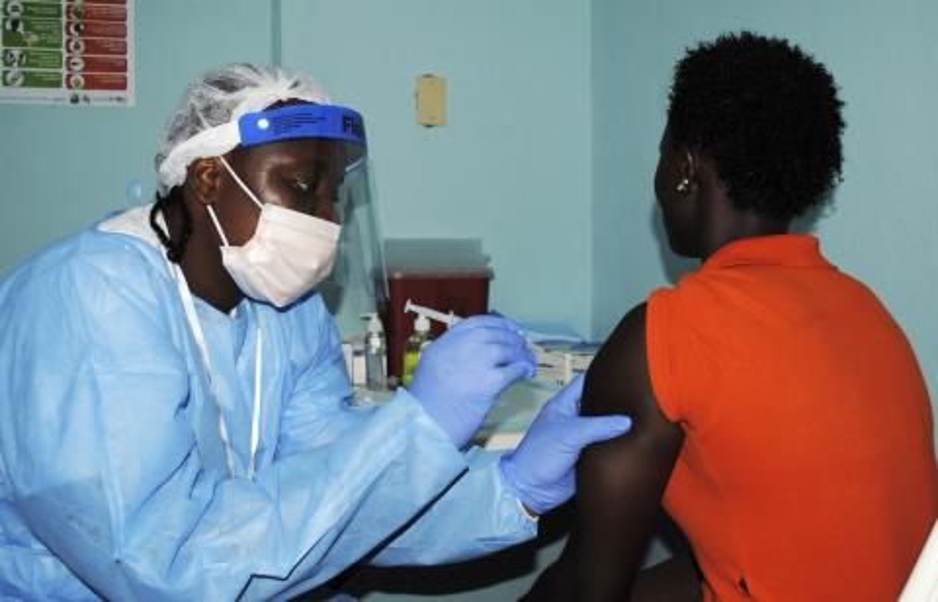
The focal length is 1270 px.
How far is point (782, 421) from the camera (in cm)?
116.7
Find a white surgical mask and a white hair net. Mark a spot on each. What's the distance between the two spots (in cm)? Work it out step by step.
White surgical mask: at (280, 253), depth ≈ 137.2 cm
White hair net: at (223, 112), depth ≈ 136.9 cm
Difference in the image plane ≈ 16.4 cm
Depth difference = 137.2 - 136.9 = 0.3 cm
Straight-line distance = sqrt(difference in the image plane^2 + depth difference^2) = sqrt(16.4^2 + 0.3^2) = 16.4 cm
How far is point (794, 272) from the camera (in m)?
1.233
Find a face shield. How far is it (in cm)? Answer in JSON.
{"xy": [350, 194], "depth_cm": 155.5}
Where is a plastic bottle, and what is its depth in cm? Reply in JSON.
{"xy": [376, 354], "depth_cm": 195.0}
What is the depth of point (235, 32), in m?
2.098
